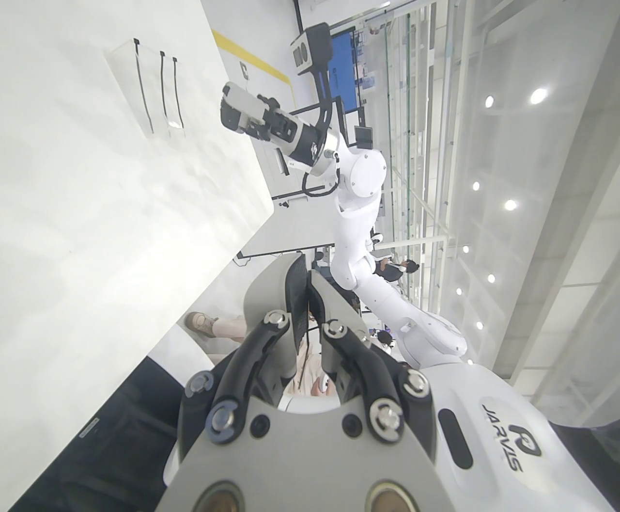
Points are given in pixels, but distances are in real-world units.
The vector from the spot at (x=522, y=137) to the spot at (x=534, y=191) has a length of 74.5 cm.
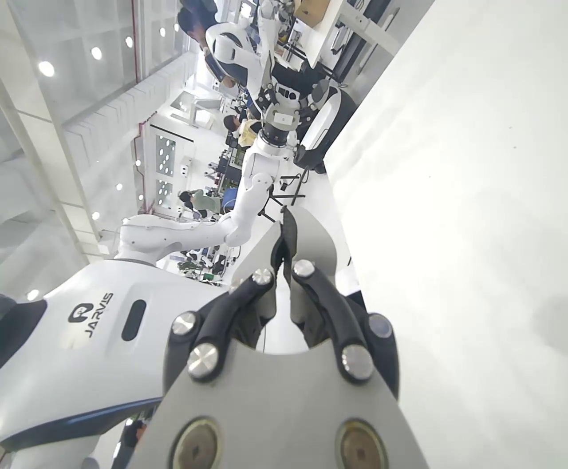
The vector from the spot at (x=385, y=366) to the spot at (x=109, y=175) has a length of 637.8 cm.
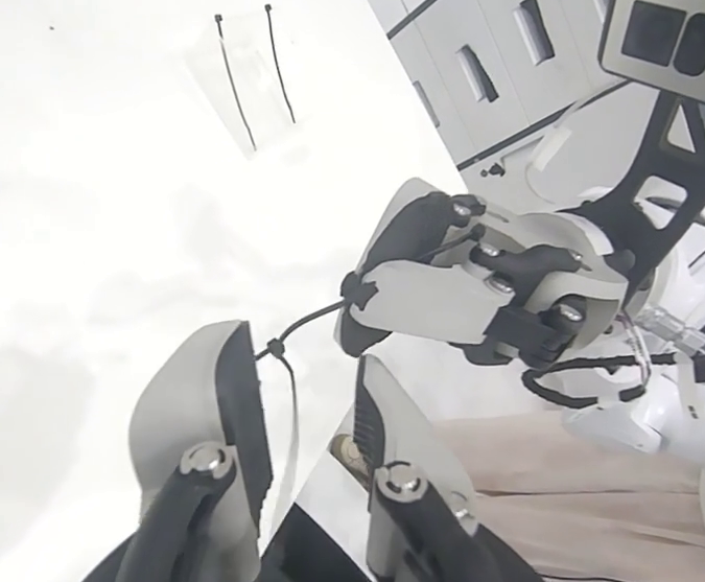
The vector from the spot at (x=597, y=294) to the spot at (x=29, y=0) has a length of 38.1 cm.
